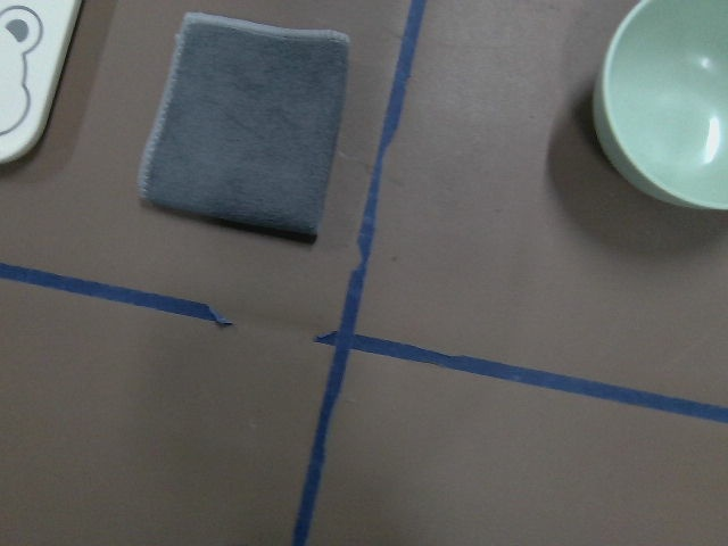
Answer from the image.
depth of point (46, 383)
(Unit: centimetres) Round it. Estimated at 34 cm.
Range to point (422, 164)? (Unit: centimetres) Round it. Estimated at 34 cm.
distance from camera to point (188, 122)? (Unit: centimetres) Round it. Estimated at 34 cm.
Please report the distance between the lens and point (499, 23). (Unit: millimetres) About 350 mm.
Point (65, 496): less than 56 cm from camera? Yes.
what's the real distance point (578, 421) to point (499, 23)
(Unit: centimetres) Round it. Straight line: 27 cm.
